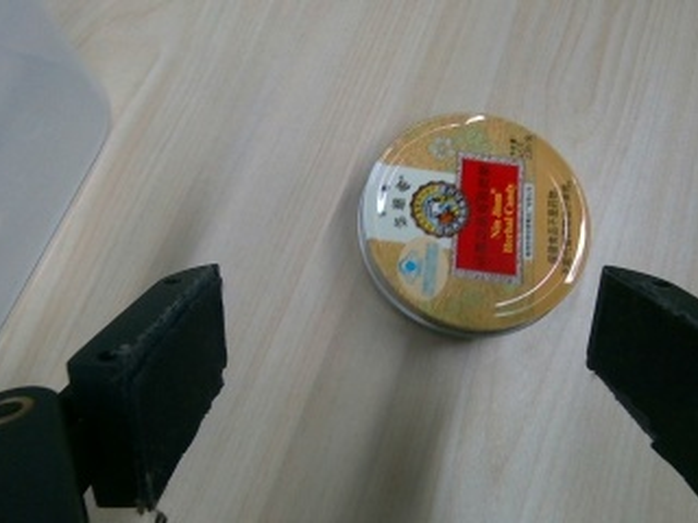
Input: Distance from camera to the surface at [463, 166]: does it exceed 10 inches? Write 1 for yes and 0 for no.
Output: 0
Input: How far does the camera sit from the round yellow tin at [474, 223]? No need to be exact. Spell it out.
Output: six inches
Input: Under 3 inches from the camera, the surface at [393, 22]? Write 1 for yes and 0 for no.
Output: 0
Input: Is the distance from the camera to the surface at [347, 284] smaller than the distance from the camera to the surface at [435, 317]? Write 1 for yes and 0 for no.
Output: 0
